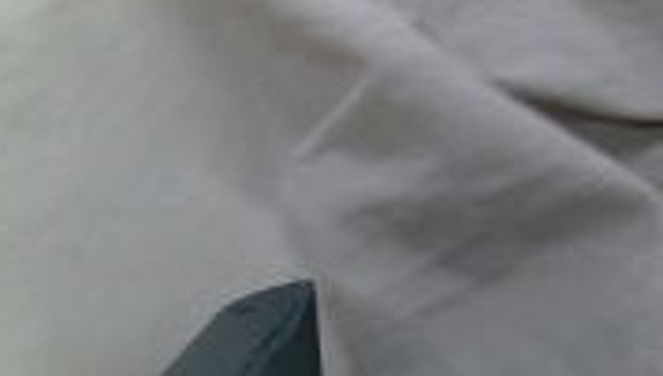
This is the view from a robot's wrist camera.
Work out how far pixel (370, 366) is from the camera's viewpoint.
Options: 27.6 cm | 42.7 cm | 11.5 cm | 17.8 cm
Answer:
11.5 cm
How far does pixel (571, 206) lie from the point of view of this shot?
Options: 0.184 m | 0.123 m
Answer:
0.123 m
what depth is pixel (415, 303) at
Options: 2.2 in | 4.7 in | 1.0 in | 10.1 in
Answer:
4.7 in
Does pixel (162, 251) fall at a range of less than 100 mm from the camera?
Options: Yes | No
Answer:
No
